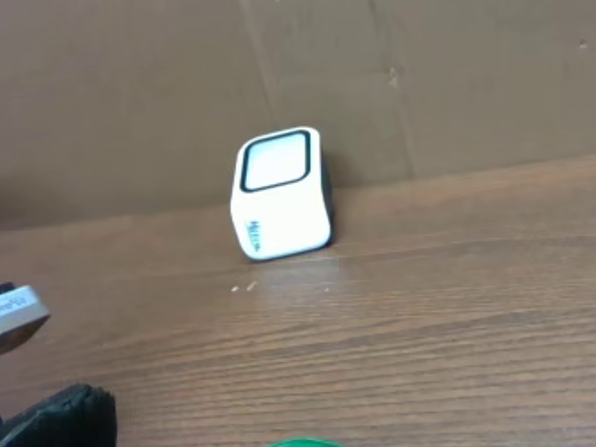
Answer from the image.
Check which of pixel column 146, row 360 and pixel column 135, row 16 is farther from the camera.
pixel column 135, row 16

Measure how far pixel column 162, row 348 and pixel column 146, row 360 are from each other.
about 1.5 centimeters

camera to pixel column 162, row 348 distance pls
about 48.6 centimeters

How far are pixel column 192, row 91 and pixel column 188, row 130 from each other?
about 5.2 centimeters

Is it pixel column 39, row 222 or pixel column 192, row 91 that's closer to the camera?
pixel column 192, row 91

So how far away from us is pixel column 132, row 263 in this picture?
about 66.2 centimeters

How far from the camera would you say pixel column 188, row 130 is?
about 72.1 centimeters

